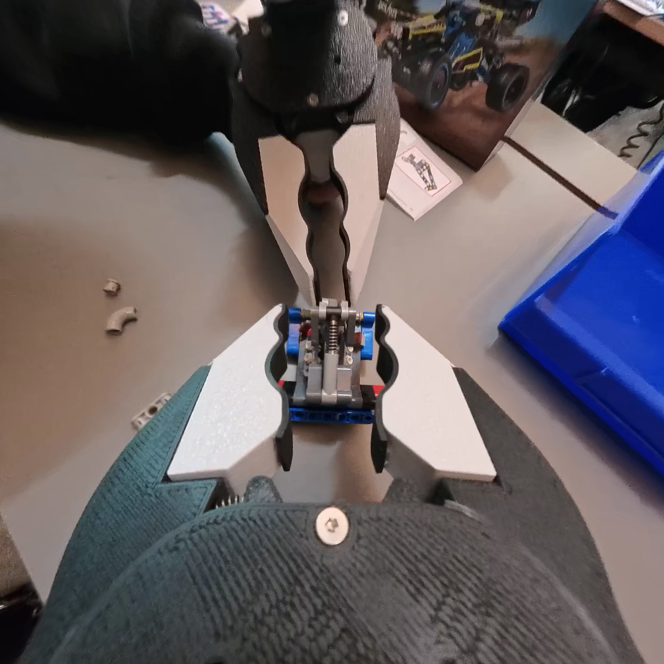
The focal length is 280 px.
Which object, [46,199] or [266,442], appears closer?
[266,442]

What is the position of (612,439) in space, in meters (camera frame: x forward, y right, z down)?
(0.214, 0.216, 0.083)

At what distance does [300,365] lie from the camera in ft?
0.557

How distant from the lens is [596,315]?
10.47 inches

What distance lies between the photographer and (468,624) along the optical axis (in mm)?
40

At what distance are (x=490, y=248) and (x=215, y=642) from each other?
0.327 meters

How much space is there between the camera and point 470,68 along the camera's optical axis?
0.915 ft

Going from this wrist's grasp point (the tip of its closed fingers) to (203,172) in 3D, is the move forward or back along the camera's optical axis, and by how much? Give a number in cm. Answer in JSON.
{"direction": "forward", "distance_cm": 9.7}

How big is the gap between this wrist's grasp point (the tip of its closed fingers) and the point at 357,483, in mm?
107

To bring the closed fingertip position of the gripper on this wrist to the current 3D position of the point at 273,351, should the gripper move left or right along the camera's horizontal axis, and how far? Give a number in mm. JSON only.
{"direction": "left", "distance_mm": 21}

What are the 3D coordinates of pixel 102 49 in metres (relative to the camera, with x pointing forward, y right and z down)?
(0.200, -0.165, -0.203)

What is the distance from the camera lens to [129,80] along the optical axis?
214 mm

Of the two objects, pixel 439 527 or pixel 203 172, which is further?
pixel 203 172

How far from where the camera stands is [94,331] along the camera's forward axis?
6.85 inches

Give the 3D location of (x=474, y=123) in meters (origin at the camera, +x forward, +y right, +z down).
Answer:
(0.305, 0.156, -0.228)

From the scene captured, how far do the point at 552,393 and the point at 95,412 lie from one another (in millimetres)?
316

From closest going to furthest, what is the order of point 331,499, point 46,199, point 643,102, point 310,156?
point 331,499 → point 310,156 → point 46,199 → point 643,102

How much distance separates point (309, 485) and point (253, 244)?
0.180 m

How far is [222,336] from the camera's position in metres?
0.189

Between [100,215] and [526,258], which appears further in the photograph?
[526,258]

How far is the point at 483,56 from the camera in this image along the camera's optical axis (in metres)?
0.267

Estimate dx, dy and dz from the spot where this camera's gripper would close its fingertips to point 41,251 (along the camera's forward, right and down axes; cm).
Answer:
(3.6, -19.7, -4.0)

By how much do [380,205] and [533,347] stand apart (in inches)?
6.53

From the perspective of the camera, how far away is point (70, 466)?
0.144 metres

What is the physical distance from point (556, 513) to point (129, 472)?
0.090 m

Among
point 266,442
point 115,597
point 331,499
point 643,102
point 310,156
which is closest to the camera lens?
point 115,597

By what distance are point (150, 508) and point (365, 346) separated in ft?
0.462
